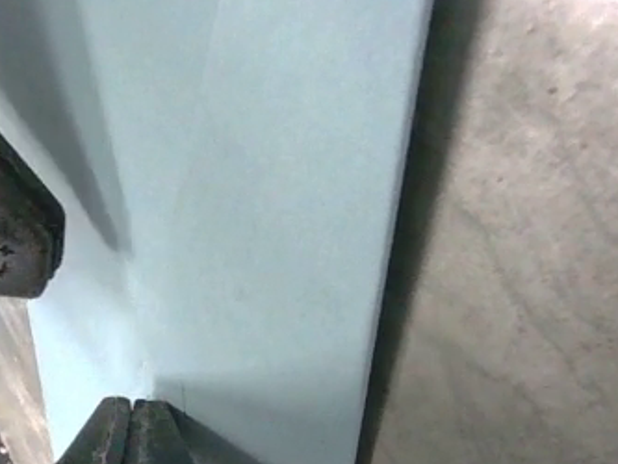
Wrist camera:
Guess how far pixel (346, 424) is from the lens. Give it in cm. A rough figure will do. It's roughly 10 centimeters from the lens.
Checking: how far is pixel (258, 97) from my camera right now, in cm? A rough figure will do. Looks like 9 centimeters.
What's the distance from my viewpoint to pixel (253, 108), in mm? 93 millimeters or so.
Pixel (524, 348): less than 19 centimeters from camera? yes
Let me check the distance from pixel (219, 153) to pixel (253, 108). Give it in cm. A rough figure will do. ~1 centimeter
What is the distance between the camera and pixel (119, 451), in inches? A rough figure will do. It's about 4 inches away.
